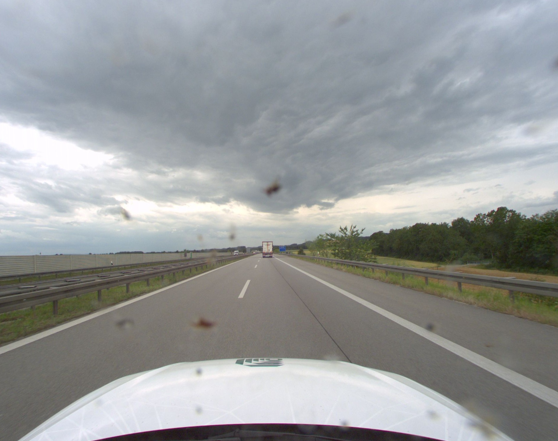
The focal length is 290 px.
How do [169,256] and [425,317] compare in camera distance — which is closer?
[425,317]

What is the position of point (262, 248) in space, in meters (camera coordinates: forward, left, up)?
(69.21, 4.16, -6.70)

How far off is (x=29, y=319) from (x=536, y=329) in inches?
415

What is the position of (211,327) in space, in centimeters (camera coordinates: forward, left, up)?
(546, 137, -212)

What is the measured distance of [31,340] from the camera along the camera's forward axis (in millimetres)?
4579

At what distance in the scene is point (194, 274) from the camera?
62.6 feet

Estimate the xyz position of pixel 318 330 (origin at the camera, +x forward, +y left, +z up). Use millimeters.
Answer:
(5271, -731, -2042)

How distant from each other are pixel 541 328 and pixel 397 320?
7.87 feet

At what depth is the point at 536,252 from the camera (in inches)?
3257

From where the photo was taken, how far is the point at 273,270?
22.6 metres

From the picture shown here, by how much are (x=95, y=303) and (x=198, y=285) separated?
4.98 metres

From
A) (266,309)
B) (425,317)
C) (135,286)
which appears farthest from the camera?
(135,286)

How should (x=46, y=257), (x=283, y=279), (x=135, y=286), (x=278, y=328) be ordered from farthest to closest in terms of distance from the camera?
1. (x=46, y=257)
2. (x=283, y=279)
3. (x=135, y=286)
4. (x=278, y=328)

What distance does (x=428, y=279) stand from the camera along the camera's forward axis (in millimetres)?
13162

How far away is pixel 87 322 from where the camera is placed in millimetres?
5880

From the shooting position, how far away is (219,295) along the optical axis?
9536mm

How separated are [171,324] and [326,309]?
3794 mm

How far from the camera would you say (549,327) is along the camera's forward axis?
568 cm

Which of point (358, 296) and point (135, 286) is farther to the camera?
point (135, 286)

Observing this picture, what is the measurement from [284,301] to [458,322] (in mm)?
4248

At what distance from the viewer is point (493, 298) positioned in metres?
7.72

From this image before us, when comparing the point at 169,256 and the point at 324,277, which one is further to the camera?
the point at 169,256

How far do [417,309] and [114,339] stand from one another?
22.7ft
